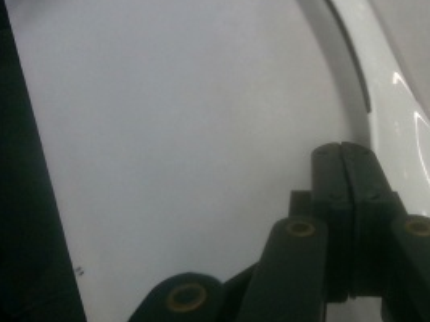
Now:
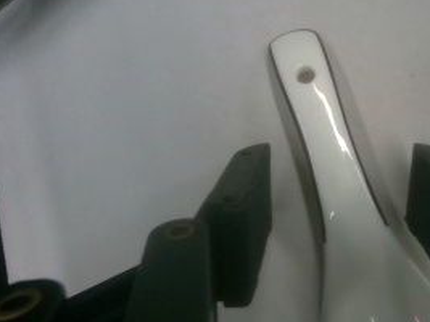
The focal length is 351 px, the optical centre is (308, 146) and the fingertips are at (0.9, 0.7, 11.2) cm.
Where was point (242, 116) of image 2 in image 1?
[264, 36]
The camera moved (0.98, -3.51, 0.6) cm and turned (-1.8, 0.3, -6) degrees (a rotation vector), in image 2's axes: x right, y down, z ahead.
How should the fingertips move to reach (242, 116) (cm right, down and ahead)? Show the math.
In image 1: (264, 36)
Lens distortion: small
Without the rotation = (264, 36) rotated by (1.8, -0.3, 6) degrees = (274, 20)
Shift in y = 20 - 116 = -96 px
Pixels from centre = 20 - 146 = -126 px
Depth = (focal length · move down - pixels from centre · move ahead) / shift = (351 · (-3.51) - (-126) · 0.6) / (-96) = (-1232.01 - (-75.6)) / (-96) = -1156.41 / (-96) = 12.0 cm
Right of the camera = (x - centre x) · depth / focal length = (242 - 308) · 12.0 / 351 = -2.3 cm
Down from the camera = (y - centre y) · depth / focal length = (116 - 146) · 12.0 / 351 = -1.0 cm
Offset = (right, down, depth) - fingertips = (-2.3, -1.0, 12.0) - (0.9, 0.7, 11.2) = (-3.2, -1.7, 0.8) cm
Is that point where the fingertips would close? maybe
